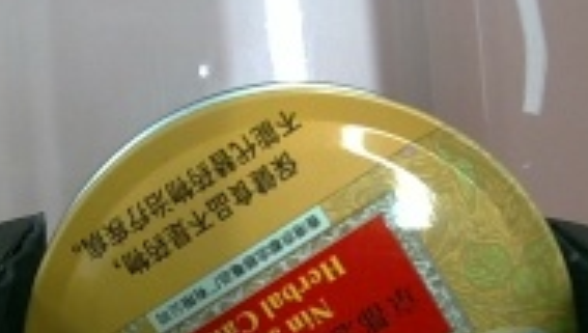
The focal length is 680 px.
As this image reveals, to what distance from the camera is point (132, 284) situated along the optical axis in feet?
0.248

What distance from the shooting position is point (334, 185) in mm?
79

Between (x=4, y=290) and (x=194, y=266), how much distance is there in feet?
0.075

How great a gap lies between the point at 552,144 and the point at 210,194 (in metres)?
0.178

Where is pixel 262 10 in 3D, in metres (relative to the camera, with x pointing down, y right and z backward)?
(-0.048, -0.010, -0.215)

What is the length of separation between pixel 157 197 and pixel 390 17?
0.162 m

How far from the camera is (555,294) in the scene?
83 millimetres

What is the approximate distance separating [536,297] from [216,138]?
42mm

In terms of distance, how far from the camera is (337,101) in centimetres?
7.9

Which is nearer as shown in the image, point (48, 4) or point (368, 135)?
point (368, 135)

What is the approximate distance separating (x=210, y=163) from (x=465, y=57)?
0.544ft

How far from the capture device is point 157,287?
2.99 inches

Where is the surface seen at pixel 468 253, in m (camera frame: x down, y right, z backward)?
(0.010, 0.020, -0.081)

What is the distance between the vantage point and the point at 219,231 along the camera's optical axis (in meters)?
0.077

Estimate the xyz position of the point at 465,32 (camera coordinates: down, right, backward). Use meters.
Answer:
(-0.043, 0.054, -0.227)

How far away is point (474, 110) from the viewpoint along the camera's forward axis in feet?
0.737

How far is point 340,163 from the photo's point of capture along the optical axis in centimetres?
7.9

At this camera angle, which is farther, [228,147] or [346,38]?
[346,38]

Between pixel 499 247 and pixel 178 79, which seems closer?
pixel 499 247

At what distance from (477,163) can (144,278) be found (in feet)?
0.134

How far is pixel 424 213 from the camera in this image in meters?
0.080
